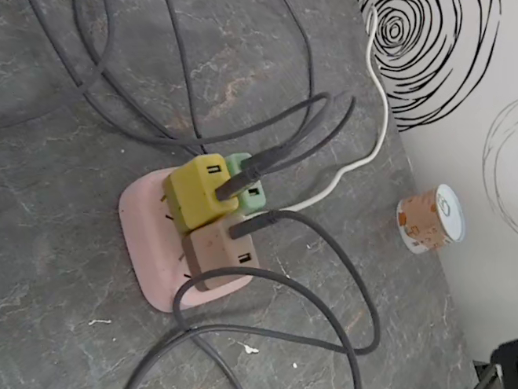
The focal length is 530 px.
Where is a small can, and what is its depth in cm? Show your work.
Location: (433, 224)
Edges: (400, 230), (461, 208)
Apparent span = sqrt((461 - 400)^2 + (230 - 208)^2) = 65 px
Actual span: about 8.7 cm
Distance = focal length * actual span / apparent span = 530 * 8.7 / 65 = 70.9 cm
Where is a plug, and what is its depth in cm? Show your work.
Location: (192, 181)
Edges: (168, 206), (228, 177)
Apparent span = sqrt((228 - 168)^2 + (206 - 177)^2) = 67 px
Actual span: about 4.9 cm
Distance = focal length * actual span / apparent span = 530 * 4.9 / 67 = 38.8 cm
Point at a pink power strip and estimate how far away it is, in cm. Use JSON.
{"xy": [155, 247], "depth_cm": 36.6}
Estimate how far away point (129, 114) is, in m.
0.42
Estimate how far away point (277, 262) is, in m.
0.50
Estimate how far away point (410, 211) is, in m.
0.70
